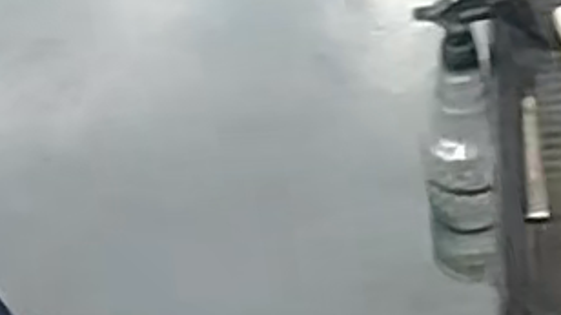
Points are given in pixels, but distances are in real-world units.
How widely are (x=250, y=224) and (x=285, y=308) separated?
163 millimetres

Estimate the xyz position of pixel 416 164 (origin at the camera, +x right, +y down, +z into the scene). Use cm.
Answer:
(21.8, 1.2, 196.0)

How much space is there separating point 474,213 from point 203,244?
118.9 centimetres

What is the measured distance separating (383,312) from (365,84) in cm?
42.4

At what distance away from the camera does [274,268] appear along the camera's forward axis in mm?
2068

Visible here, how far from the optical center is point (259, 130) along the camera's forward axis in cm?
216.7

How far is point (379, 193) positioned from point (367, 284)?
0.494 feet

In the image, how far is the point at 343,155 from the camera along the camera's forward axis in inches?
81.27

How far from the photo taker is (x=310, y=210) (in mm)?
2069

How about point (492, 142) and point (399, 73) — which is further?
point (399, 73)

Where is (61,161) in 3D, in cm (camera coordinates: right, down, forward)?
(-39.2, 0.6, 224.7)

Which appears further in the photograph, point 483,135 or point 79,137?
point 79,137

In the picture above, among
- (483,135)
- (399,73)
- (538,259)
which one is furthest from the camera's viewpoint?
(399,73)

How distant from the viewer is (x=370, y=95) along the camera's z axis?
2102 mm

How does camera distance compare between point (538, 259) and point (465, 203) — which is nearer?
point (538, 259)

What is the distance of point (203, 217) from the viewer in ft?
7.05

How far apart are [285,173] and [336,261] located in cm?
20.0

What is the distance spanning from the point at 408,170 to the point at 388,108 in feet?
0.49

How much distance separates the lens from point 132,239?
217.2 cm

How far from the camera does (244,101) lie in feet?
7.22

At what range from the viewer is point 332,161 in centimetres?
207.0

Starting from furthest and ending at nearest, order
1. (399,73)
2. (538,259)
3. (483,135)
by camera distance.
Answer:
(399,73)
(483,135)
(538,259)

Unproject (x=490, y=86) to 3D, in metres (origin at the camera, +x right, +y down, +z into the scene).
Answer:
(0.164, -0.055, 0.944)
